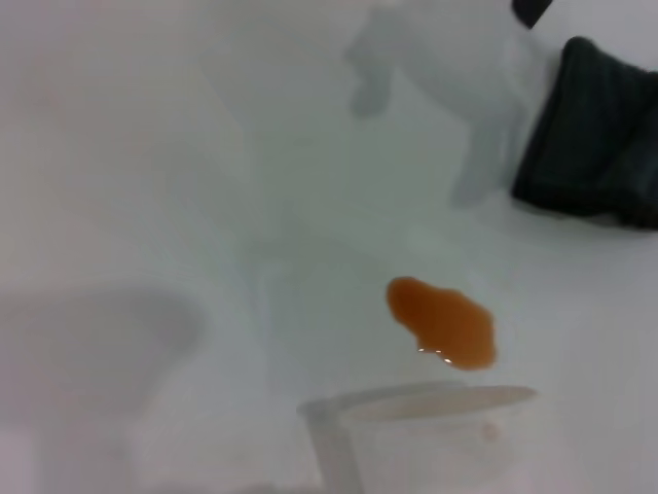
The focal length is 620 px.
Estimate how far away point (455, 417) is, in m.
0.269
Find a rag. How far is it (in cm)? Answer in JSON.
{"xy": [601, 144], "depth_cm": 30.1}
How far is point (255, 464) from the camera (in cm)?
24.7
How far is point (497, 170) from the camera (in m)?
0.310
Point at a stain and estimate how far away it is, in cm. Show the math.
Location: (442, 322)
Opposite edges: (385, 295), (495, 348)
Size in pixels = √((495 − 385)² + (348 − 295)²) = 122 px
Real size ≈ 5.5 cm
Depth = focal length × real size / size in pixels = 620 × 5.5 / 122 = 28.0 cm
